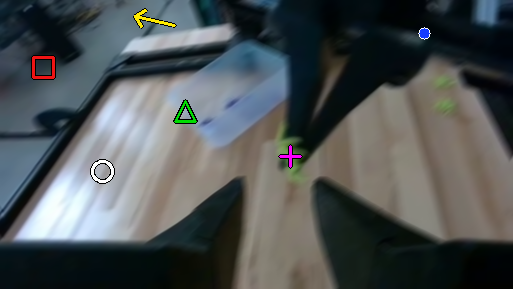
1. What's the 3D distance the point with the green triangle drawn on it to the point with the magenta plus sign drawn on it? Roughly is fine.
41 centimeters
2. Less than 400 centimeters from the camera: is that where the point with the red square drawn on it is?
yes
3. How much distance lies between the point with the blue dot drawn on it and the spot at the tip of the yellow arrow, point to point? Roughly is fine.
392 centimeters
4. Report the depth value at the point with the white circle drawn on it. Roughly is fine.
46 centimeters
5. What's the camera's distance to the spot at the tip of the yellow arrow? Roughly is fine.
329 centimeters
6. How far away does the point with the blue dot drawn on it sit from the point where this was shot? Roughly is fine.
11 centimeters
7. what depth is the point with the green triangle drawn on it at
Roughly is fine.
50 centimeters
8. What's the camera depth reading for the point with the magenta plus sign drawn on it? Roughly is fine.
14 centimeters
